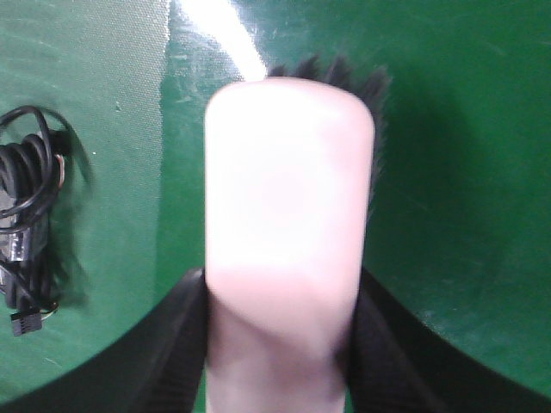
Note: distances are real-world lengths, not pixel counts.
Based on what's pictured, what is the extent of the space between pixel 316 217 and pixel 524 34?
0.142 m

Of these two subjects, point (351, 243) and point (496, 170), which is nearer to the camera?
point (351, 243)

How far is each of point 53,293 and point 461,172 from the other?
0.809ft

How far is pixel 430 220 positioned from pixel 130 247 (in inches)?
6.51

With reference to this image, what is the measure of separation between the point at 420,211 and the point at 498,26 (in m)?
0.087

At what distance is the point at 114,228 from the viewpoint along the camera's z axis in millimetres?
246

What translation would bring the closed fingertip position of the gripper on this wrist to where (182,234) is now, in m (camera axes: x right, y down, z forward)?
(-0.052, -0.008, 0.118)

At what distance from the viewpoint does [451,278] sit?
0.214 meters

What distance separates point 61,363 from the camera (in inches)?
11.24

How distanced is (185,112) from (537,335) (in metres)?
0.209

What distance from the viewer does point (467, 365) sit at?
8.0 centimetres

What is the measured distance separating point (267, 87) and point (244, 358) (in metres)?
0.058

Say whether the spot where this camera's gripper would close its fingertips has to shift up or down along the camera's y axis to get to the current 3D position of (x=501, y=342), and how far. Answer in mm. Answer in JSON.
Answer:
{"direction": "down", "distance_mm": 45}

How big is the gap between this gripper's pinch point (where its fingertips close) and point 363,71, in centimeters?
12.1

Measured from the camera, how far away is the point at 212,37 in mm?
203

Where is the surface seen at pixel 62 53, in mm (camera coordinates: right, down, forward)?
(-110, -73, 221)

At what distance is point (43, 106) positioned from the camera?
231mm

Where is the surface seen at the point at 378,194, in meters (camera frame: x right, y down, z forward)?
(0.051, 0.000, 0.210)

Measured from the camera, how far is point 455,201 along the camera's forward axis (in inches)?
8.00

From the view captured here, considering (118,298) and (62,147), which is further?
(118,298)

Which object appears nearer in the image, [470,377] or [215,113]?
[470,377]

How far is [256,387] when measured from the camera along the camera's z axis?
0.101m

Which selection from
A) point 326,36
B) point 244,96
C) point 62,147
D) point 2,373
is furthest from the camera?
point 2,373

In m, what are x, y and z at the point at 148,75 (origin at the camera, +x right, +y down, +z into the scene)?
(-0.064, -0.060, 0.215)

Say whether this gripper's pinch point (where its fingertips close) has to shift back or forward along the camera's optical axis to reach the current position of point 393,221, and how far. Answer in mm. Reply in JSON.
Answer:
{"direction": "forward", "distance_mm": 92}

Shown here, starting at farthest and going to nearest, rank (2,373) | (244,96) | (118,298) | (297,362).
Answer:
1. (2,373)
2. (118,298)
3. (244,96)
4. (297,362)

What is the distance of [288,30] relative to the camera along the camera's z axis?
196 mm
